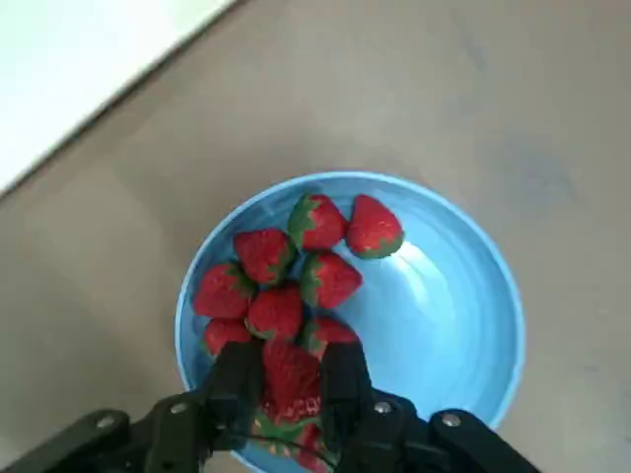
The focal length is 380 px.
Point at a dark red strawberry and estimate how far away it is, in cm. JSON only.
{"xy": [376, 232], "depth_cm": 20.0}
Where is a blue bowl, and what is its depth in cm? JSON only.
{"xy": [435, 314], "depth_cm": 23.2}
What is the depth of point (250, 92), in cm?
22.0
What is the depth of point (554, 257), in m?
0.228
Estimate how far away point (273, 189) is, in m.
0.204
